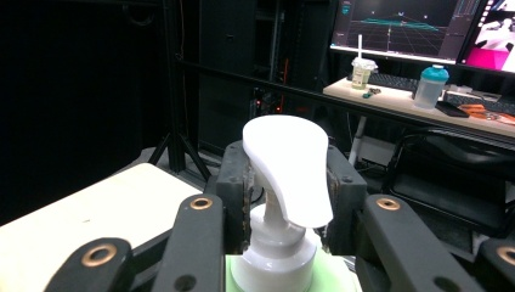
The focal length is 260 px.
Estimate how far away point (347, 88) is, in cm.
123.6
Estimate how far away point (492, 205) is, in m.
0.997
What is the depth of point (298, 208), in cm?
7.5
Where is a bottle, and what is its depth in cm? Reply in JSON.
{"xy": [435, 74], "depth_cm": 96.3}
